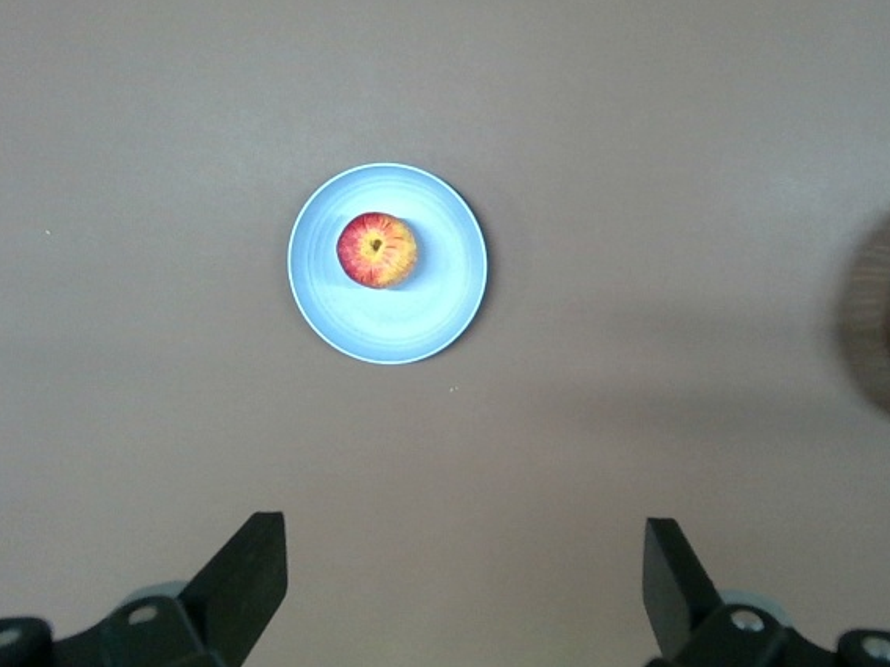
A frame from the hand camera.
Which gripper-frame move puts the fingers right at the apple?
Left by 4.1 inches, up by 3.6 inches and forward by 16.0 inches.
